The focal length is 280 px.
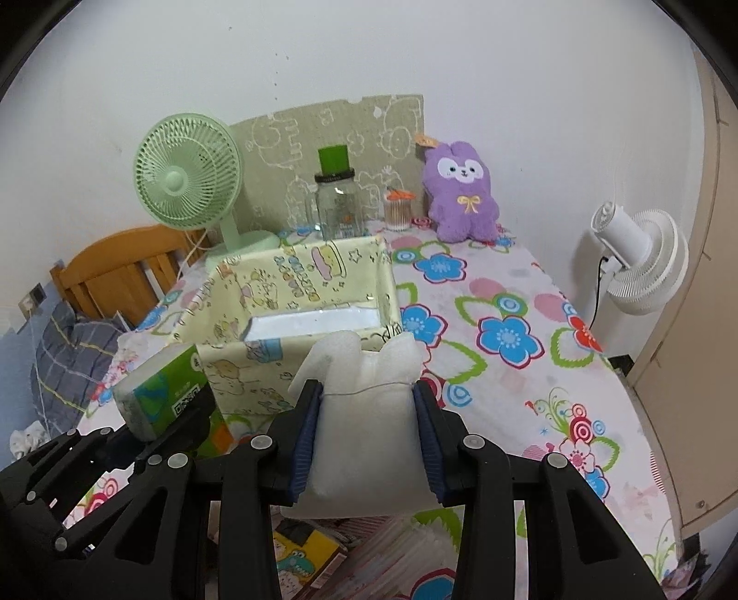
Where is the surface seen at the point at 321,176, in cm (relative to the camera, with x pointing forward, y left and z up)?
(43.7, 7.7, 23.7)

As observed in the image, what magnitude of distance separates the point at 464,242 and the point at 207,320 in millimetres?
436

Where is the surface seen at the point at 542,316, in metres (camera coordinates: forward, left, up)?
(0.312, -0.223, -0.001)

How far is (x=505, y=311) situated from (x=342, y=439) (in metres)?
0.297

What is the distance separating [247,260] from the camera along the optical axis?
0.301 meters

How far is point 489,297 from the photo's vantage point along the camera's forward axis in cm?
35.3

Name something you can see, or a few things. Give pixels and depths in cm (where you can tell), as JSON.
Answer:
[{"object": "white foam pouch", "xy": [367, 416], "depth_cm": 10.3}, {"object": "yellow box", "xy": [240, 374], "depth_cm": 20.0}, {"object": "white fan", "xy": [641, 259]}]

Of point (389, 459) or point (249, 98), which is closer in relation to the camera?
point (389, 459)

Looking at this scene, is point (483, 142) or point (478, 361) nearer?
point (478, 361)

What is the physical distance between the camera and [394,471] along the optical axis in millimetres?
90

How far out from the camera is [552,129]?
44.5 centimetres

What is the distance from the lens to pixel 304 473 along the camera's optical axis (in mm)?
78

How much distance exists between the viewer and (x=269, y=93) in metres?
0.435

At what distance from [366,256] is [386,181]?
0.348 meters

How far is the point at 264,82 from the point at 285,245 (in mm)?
375

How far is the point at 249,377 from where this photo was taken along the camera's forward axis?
20.3 centimetres

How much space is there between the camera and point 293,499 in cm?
6.4

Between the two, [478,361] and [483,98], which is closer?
[478,361]
